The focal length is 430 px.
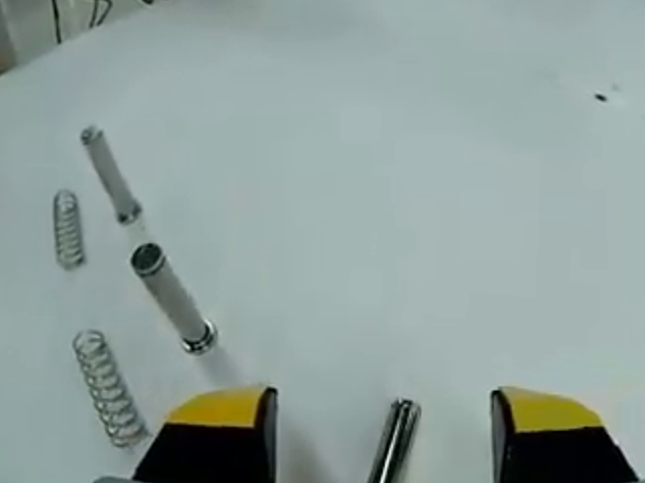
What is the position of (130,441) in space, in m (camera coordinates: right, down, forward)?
(-0.079, 0.081, 0.147)

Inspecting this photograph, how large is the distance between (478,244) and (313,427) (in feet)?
0.407

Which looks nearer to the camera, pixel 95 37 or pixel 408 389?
pixel 408 389

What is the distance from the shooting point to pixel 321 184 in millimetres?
249

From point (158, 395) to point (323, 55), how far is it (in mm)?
316

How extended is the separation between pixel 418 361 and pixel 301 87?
0.794 feet

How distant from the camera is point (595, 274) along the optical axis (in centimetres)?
19.0

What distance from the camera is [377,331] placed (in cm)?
18.0

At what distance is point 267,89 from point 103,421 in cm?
26.8

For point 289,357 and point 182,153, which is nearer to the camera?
point 289,357

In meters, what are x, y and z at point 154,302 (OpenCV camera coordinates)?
(-0.082, 0.030, 0.195)

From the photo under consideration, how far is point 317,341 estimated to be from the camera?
178mm

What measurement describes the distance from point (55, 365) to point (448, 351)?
0.182 meters

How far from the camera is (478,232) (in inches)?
8.52

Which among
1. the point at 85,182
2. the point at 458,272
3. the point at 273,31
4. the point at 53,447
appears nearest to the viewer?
the point at 53,447

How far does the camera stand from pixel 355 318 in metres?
0.185

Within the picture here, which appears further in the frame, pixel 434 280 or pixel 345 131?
pixel 345 131

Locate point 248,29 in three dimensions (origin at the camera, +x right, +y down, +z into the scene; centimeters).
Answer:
(-8.3, -22.4, 41.2)

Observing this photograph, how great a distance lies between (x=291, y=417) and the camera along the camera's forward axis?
15.5 centimetres

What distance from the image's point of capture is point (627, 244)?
0.203m

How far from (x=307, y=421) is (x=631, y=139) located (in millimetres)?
320

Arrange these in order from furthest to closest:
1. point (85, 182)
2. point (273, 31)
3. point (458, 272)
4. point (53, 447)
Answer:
point (273, 31)
point (85, 182)
point (458, 272)
point (53, 447)

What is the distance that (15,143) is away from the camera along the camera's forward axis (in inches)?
12.11
